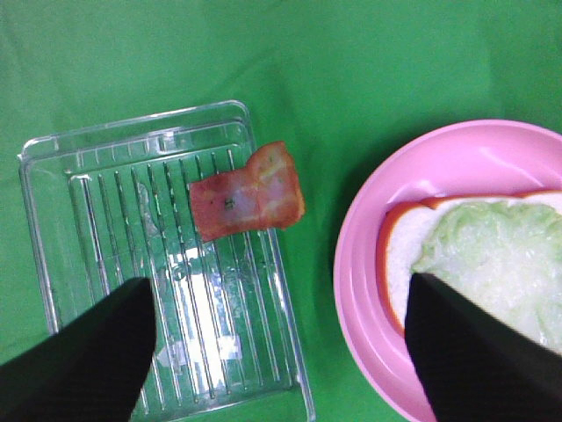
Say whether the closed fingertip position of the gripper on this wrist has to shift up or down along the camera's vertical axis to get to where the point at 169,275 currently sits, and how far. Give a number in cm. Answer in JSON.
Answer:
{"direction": "down", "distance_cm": 2.5}

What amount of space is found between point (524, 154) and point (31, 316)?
0.349 metres

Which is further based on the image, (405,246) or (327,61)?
(327,61)

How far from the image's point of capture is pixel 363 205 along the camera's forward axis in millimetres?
286

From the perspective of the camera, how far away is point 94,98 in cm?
29.9

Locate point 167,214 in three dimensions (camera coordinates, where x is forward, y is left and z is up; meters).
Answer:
(0.297, 0.077, -0.016)

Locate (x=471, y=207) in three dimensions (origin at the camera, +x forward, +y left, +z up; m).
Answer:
(0.286, -0.126, -0.010)

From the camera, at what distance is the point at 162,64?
30.4cm

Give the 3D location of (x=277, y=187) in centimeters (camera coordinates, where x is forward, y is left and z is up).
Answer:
(22.3, 0.1, 0.2)

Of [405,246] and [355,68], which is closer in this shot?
[405,246]

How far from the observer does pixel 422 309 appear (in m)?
0.108

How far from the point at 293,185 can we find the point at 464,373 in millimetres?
137

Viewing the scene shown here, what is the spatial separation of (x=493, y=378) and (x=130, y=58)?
29.4 centimetres

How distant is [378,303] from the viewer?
294mm

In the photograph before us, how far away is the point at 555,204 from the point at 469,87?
0.328 feet

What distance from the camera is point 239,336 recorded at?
11.58 inches

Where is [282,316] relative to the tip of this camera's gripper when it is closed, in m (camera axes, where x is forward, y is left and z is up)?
(0.176, -0.002, -0.054)

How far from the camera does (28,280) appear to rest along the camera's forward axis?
28.8 centimetres

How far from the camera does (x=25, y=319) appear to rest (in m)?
0.286

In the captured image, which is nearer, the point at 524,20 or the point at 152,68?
the point at 152,68

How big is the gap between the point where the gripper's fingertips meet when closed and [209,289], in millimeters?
184

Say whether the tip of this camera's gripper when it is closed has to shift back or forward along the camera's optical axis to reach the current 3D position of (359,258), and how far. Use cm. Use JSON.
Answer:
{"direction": "forward", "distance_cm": 17.1}

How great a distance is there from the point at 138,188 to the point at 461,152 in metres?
0.224

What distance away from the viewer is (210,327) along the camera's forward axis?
0.293 metres

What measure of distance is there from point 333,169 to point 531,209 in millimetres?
132
